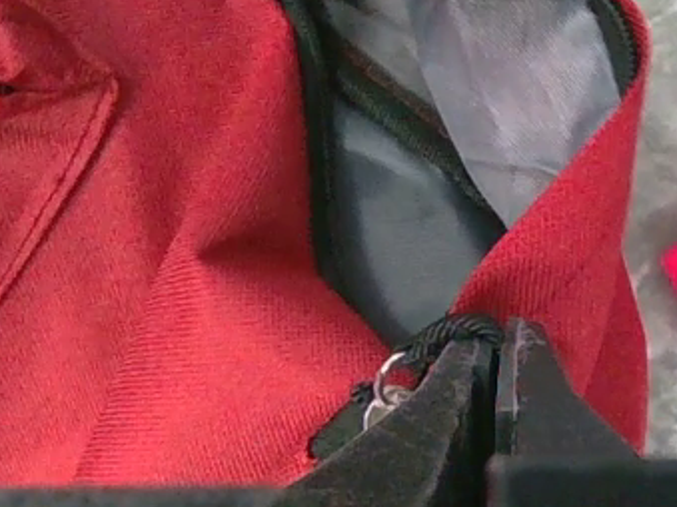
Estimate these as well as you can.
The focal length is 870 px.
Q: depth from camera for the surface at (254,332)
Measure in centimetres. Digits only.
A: 21.4
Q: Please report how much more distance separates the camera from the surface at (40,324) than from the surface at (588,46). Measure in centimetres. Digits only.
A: 3.5
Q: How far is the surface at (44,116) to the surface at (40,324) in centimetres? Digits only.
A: 5.2
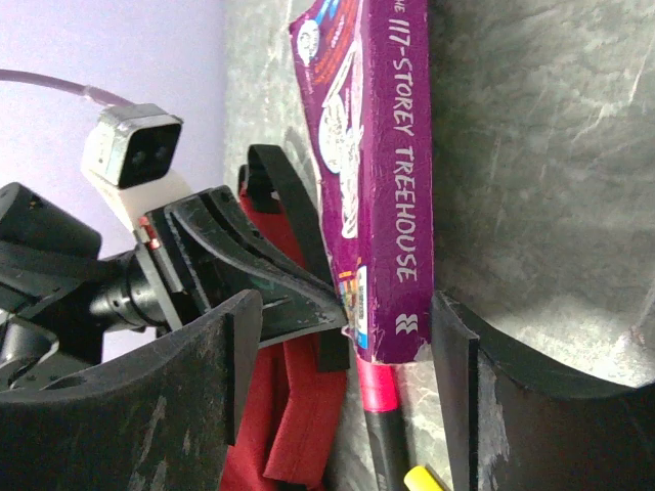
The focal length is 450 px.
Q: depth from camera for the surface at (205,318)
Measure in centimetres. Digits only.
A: 11.6
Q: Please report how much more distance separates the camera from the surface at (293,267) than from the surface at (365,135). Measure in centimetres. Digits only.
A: 11.1
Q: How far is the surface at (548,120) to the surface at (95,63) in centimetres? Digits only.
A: 71.6
